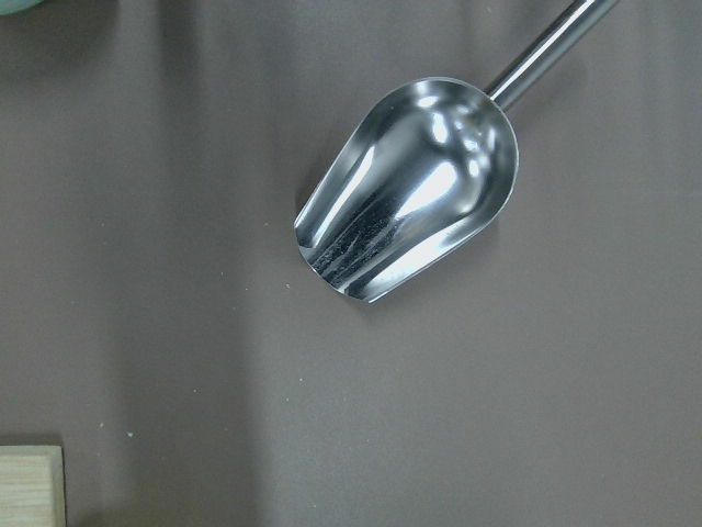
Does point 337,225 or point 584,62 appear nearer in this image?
point 337,225

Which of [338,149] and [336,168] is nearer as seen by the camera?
[336,168]

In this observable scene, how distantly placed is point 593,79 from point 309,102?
191mm

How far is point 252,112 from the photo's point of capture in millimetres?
331

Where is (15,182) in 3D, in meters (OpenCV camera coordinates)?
(-0.217, -0.051, 0.327)

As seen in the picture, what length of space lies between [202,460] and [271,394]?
64 millimetres

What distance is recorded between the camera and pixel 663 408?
35.1 centimetres

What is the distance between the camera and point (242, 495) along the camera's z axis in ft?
1.117

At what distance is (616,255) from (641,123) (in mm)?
90

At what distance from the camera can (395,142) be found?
1.011 feet

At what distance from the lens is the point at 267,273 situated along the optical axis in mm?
336

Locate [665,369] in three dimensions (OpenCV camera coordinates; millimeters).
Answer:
(216, 74, 350)

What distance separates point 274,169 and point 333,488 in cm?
21.7

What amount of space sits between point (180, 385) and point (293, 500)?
108mm

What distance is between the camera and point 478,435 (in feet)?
1.135

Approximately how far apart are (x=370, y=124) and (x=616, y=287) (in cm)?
20.2

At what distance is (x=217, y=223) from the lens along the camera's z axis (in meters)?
0.333

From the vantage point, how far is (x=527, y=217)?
34.2 cm

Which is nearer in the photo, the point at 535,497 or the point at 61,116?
the point at 61,116

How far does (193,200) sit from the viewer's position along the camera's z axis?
1.089 ft

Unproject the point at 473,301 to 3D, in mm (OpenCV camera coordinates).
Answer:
(82, 27, 342)
